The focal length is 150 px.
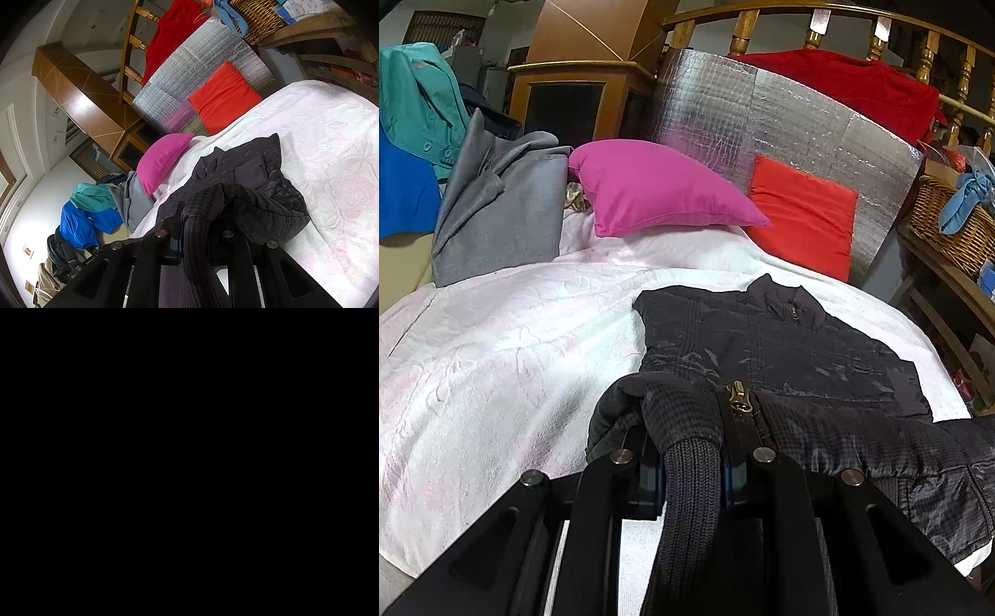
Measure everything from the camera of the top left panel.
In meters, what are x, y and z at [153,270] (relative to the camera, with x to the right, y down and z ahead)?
(-0.017, 0.047, 0.053)

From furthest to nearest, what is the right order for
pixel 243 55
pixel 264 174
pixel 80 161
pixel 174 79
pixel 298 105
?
pixel 80 161 > pixel 174 79 > pixel 243 55 > pixel 298 105 > pixel 264 174

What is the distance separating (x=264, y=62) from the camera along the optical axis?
2.268 ft

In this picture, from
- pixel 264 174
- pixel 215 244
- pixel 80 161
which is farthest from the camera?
pixel 80 161

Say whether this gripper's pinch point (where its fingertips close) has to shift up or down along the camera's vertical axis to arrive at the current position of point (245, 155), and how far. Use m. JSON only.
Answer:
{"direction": "up", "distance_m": 0.073}

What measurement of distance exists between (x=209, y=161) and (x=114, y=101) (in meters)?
1.14

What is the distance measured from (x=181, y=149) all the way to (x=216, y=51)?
2.225 ft

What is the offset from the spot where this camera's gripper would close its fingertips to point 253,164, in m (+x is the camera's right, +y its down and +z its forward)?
(0.158, -0.042, 0.220)

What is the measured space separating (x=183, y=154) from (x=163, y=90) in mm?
566

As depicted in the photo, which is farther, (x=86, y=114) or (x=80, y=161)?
(x=80, y=161)

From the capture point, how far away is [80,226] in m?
0.68

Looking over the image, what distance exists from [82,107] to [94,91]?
0.19 meters

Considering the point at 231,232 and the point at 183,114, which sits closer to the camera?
the point at 231,232

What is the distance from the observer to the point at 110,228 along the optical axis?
78.9cm

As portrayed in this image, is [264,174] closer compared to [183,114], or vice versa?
[264,174]

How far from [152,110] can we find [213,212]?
3.923ft

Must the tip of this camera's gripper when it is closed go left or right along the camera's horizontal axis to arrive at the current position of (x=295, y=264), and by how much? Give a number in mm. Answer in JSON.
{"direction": "right", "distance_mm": 53}

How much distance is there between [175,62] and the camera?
0.80 metres

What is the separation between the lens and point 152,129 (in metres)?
1.27

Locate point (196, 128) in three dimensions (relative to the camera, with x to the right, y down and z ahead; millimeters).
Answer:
(41, -314, 1149)

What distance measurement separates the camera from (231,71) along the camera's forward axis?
2.393ft

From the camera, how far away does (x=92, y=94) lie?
0.99 meters

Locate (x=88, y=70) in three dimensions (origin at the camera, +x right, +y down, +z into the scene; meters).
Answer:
(-1.177, -1.099, 1.078)

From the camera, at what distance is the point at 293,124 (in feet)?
1.15

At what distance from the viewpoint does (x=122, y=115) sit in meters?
1.13

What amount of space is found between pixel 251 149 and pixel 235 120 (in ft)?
1.29

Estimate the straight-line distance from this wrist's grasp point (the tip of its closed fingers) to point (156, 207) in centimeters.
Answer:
73.6
